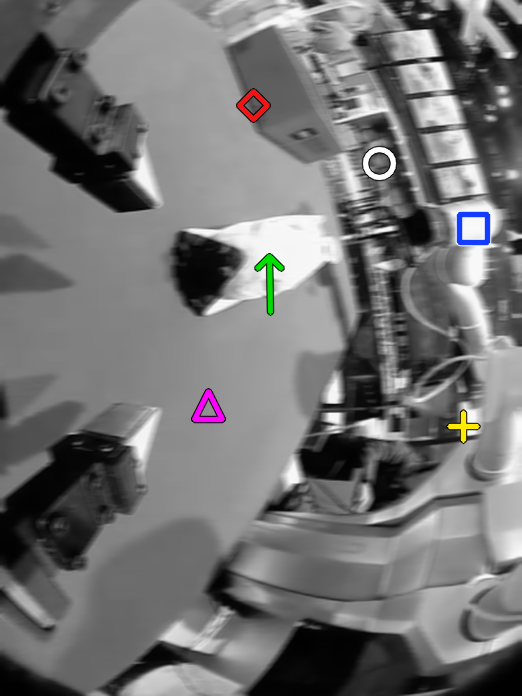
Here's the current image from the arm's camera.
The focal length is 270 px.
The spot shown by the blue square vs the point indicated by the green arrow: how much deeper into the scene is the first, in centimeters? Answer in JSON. {"value_cm": 20.0}
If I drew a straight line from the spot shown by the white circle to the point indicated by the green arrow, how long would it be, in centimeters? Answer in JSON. {"value_cm": 548.3}
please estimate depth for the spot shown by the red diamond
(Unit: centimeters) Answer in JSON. {"value_cm": 40.5}
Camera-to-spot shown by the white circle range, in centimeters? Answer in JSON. {"value_cm": 391.1}
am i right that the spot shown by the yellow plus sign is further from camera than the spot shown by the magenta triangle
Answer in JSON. {"value": true}
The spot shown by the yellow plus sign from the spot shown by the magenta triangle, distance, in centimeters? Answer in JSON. {"value_cm": 520.0}
